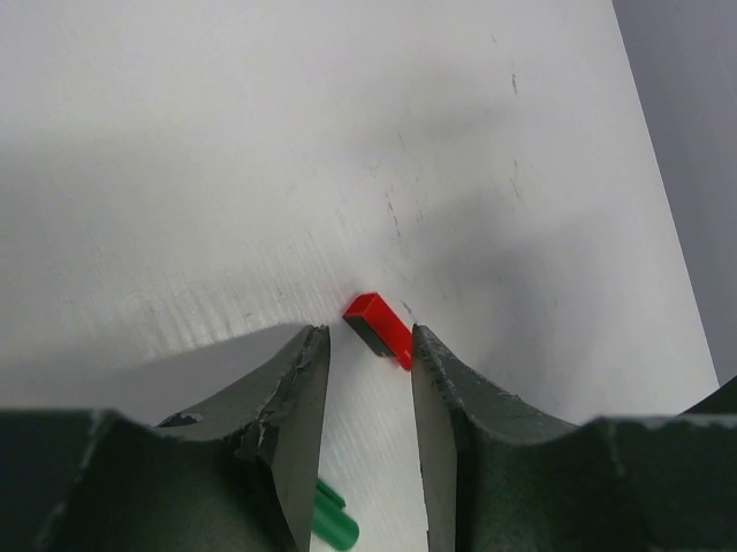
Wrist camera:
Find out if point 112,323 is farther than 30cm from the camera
no
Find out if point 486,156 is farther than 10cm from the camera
yes
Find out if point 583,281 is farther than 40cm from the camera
no
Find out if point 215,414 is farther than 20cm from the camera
no
